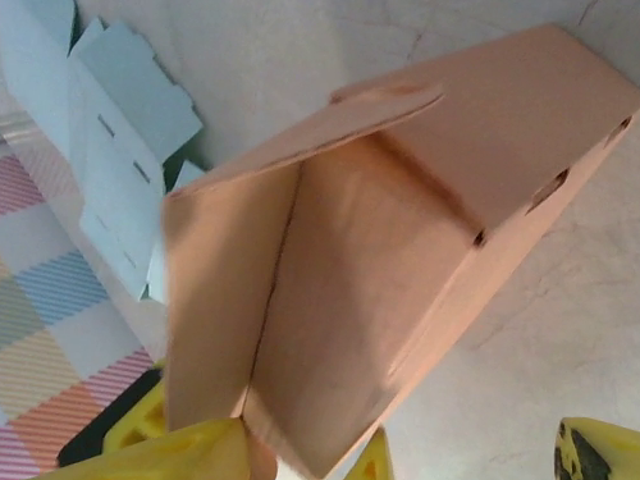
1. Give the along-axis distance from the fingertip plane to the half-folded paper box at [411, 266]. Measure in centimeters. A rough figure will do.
2
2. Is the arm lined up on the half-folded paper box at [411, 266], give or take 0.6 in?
no
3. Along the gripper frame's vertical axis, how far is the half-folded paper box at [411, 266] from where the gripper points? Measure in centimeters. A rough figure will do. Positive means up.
3
